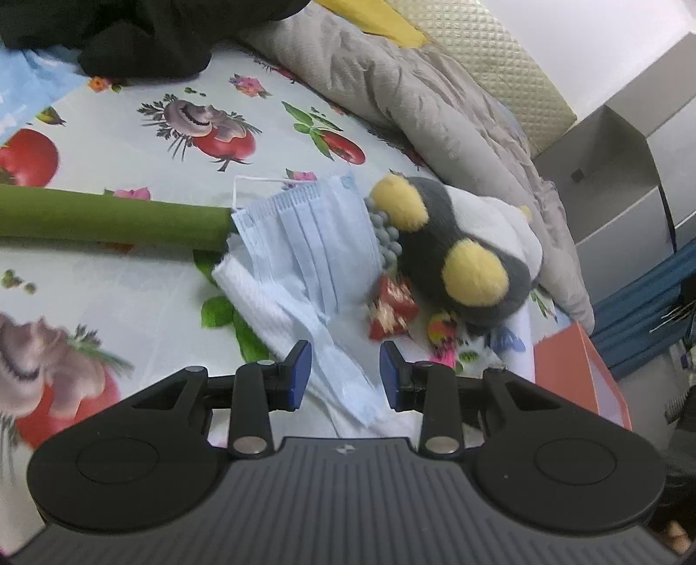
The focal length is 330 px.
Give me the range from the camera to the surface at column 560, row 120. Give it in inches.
59.4
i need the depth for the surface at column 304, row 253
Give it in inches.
8.6
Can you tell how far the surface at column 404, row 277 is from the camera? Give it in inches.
13.4
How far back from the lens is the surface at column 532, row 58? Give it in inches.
52.7
